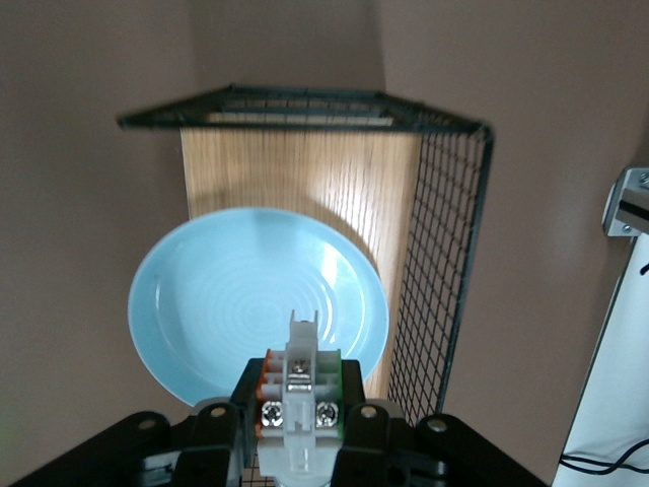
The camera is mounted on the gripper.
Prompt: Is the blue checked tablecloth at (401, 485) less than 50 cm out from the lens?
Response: blue checked tablecloth not found

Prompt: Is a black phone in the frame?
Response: nope

